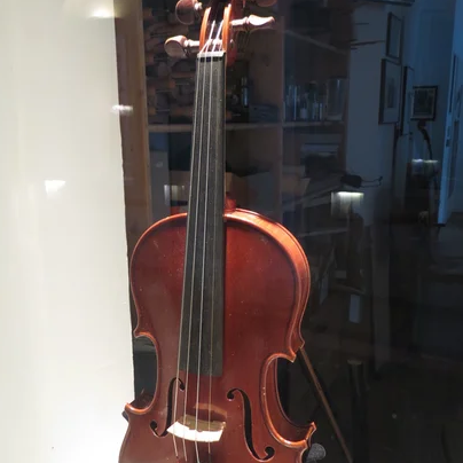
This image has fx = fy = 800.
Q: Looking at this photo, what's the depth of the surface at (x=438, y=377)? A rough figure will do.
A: 0.97 m
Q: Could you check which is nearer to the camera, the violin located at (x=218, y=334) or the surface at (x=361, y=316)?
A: the violin located at (x=218, y=334)
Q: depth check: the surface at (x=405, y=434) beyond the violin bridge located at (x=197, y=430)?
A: yes
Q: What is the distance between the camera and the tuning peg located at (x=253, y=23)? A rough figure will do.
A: 0.67 m
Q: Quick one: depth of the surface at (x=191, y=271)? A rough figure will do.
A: 0.68 m
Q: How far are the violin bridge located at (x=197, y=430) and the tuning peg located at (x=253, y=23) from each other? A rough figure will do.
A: 0.35 m
